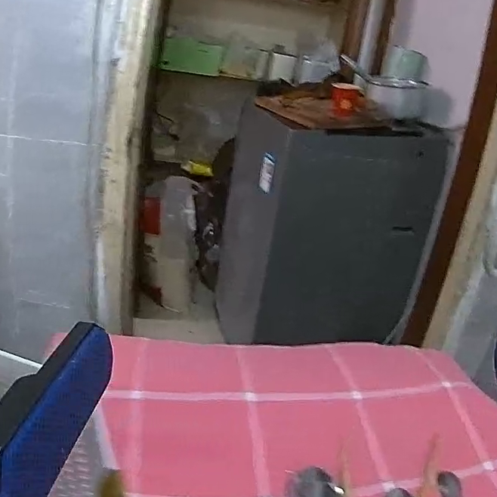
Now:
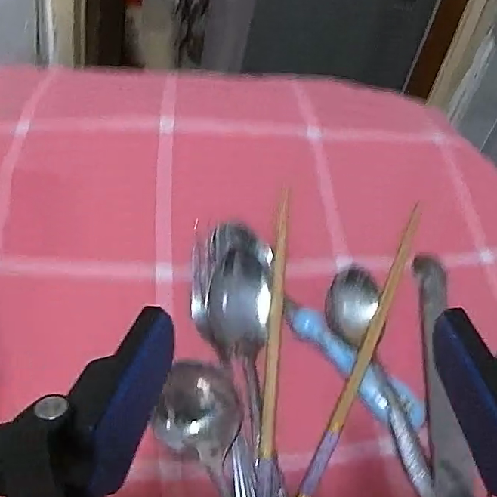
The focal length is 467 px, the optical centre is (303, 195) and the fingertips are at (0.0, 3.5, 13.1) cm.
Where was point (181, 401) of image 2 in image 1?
out of view
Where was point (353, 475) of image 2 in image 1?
out of view
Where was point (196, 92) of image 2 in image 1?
[264, 367]
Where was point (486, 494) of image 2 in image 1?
out of view
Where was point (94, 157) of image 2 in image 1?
[202, 423]
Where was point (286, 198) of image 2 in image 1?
[344, 447]
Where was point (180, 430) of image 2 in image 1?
out of view
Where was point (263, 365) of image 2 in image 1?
out of view
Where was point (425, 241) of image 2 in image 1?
[443, 462]
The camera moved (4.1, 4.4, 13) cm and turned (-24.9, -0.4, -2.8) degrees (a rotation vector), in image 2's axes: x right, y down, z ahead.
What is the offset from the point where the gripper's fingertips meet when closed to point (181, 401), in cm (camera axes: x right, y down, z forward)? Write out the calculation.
Match in image 1: out of view, so can't triangulate
Depth by eye ≈ 18.2 cm
Right of the camera ≈ -5.3 cm
Down from the camera ≈ 8.9 cm
Offset = (right, down, depth) − fingertips = (-5.3, 8.9, 18.2) − (0.0, 3.5, 13.1) = (-5.3, 5.4, 5.1) cm
Between the fingers? no
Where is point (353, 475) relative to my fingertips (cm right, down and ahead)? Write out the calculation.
Match in image 1: out of view, so can't triangulate
Depth by eye ≈ 18.2 cm
Right of the camera ≈ 2.2 cm
Down from the camera ≈ 12.6 cm
Offset = (right, down, depth) − fingertips = (2.2, 12.6, 18.2) − (0.0, 3.5, 13.1) = (2.2, 9.1, 5.1) cm
Between the fingers? no
